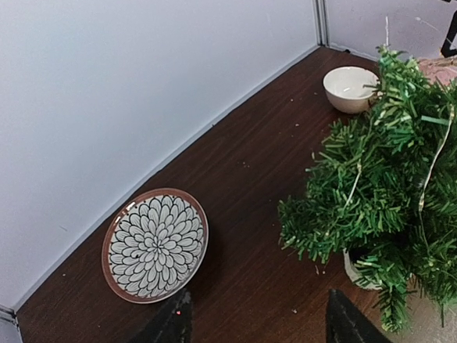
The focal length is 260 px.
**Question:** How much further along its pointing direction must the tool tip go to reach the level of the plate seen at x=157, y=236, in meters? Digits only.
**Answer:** 0.269

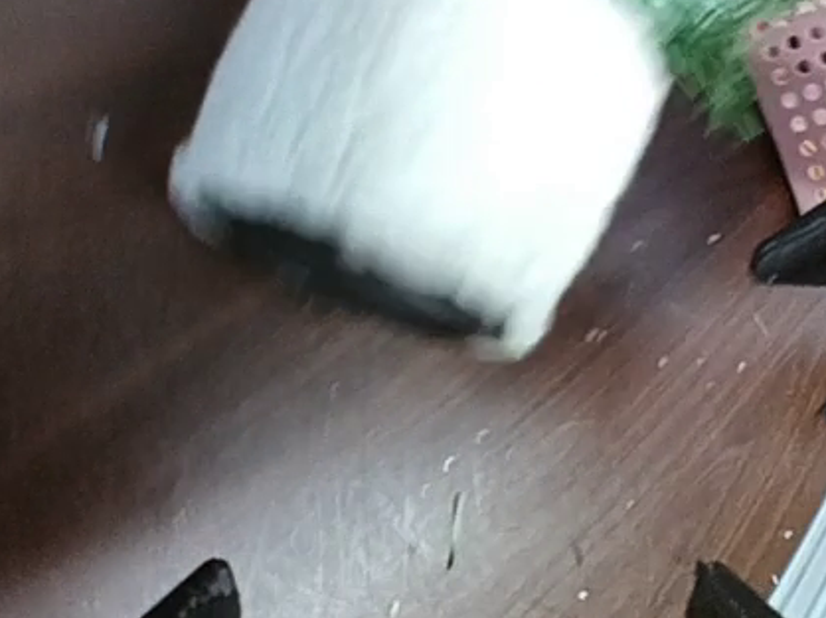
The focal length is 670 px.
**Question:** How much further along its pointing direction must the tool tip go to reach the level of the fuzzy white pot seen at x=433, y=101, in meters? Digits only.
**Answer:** 0.050

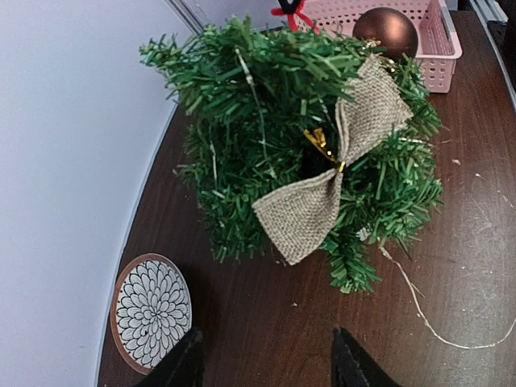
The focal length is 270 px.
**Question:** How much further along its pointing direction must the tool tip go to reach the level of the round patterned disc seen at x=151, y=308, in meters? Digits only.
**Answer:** 0.241

